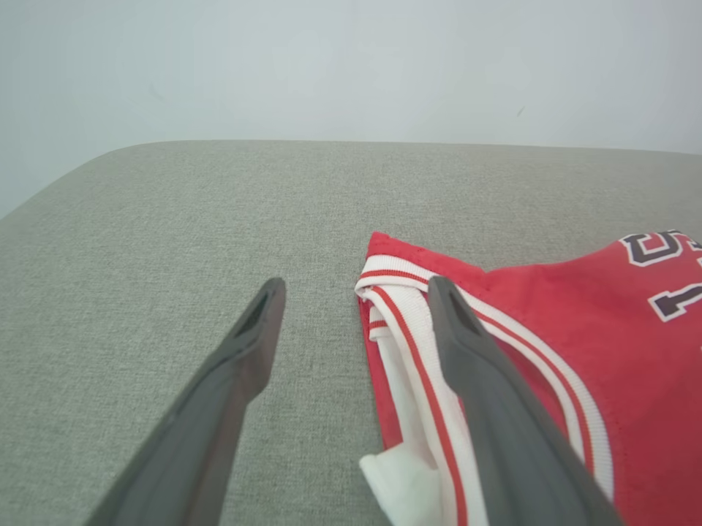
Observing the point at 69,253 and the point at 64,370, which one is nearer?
the point at 64,370

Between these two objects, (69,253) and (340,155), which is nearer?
(69,253)

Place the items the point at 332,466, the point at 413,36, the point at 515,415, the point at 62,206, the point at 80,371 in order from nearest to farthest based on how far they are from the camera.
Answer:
the point at 515,415, the point at 332,466, the point at 80,371, the point at 62,206, the point at 413,36

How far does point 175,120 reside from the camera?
0.613m

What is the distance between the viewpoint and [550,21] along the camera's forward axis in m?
0.517

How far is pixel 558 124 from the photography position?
59.6 centimetres

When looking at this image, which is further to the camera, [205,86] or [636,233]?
[205,86]

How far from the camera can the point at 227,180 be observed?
33.6 cm

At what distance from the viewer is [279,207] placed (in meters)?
0.290

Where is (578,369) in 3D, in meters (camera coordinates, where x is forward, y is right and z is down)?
(0.149, 0.098, 0.046)

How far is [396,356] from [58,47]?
726mm

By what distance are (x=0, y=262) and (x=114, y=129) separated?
1.512ft

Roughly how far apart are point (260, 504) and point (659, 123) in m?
0.786

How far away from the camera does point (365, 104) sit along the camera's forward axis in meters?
0.592

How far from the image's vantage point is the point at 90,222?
0.947ft

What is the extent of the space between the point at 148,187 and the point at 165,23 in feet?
1.188

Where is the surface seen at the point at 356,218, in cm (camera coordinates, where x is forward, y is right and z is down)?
(27.6, 0.4, -3.4)

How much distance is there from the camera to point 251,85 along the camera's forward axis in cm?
58.1

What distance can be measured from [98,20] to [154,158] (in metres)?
0.326

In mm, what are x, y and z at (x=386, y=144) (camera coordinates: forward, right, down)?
(412, 40, -135)

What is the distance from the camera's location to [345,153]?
38.9 cm

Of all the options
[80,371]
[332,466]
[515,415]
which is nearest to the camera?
[515,415]

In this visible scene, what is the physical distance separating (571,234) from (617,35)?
0.471 metres
